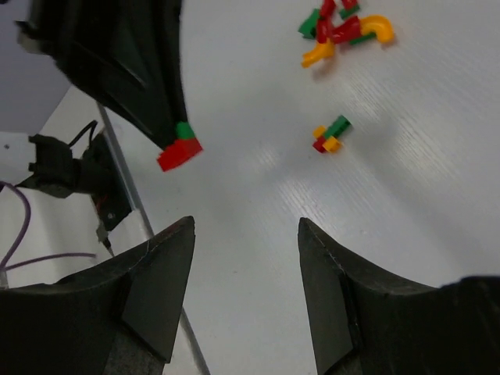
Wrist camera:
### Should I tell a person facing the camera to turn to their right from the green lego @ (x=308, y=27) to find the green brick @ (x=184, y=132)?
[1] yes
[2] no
1

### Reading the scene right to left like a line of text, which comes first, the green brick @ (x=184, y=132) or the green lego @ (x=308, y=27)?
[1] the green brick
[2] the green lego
2

